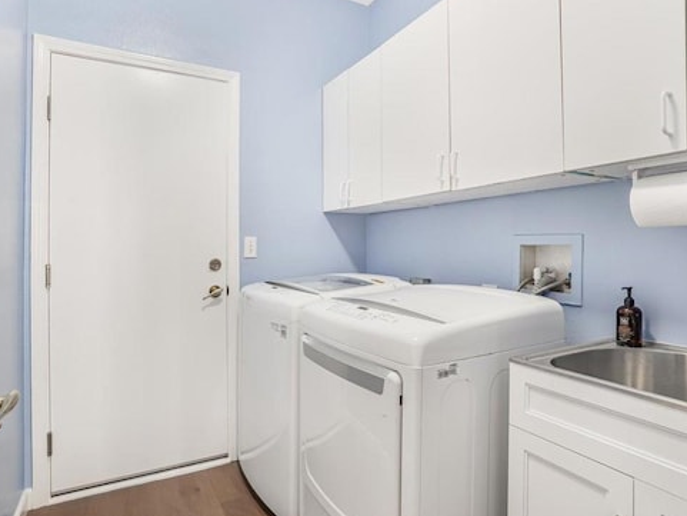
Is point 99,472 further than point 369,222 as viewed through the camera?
No

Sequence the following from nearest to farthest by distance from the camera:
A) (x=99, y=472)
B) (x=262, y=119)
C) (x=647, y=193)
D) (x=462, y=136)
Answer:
(x=647, y=193) < (x=462, y=136) < (x=99, y=472) < (x=262, y=119)

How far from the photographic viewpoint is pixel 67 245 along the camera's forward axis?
1969mm

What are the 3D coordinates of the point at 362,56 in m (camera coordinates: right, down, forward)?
(0.12, -1.34, 2.83)

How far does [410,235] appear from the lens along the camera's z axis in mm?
2475

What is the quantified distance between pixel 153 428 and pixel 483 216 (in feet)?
6.37

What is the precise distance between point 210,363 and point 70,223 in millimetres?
987

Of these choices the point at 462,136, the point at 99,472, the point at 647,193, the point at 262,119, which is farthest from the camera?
the point at 262,119

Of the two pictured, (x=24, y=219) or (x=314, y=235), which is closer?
(x=24, y=219)

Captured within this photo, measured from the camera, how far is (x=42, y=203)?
6.25 feet

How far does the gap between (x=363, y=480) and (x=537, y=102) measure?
1.29m

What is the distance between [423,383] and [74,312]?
5.59ft

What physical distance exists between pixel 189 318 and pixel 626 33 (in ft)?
6.93

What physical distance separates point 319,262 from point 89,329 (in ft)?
4.25

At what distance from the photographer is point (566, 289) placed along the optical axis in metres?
1.69

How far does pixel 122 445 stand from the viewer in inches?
82.7

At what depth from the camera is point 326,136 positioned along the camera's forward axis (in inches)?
103

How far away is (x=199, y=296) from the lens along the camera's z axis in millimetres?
2273

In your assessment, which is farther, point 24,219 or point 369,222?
point 369,222

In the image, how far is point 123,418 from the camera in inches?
82.7

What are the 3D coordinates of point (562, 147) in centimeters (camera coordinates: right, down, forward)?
(65, -33, 131)

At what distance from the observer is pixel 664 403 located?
0.92 m

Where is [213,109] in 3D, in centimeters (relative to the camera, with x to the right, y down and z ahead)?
(-72, -82, 230)
